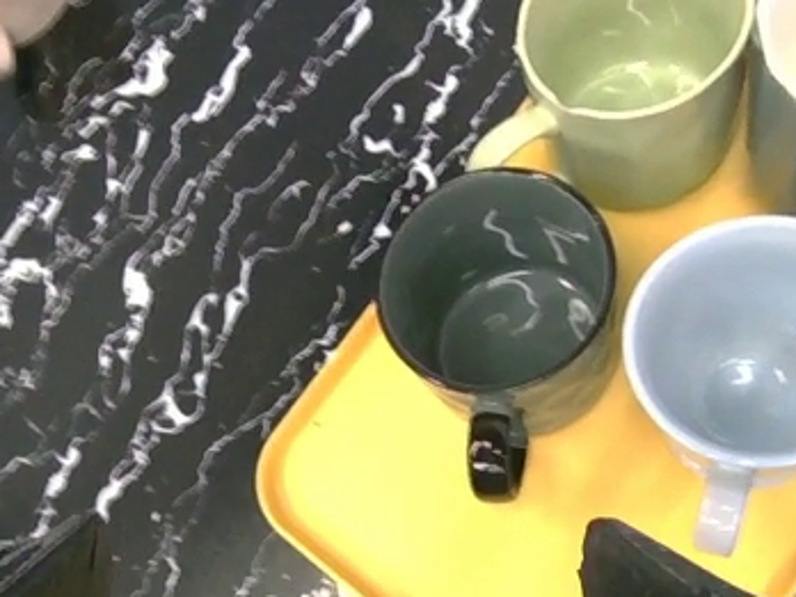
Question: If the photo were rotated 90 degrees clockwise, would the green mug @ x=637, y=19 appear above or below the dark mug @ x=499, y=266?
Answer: below

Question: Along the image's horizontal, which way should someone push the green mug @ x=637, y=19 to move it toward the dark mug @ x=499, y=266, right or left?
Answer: left

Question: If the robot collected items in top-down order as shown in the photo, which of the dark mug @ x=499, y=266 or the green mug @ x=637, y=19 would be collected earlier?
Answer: the green mug

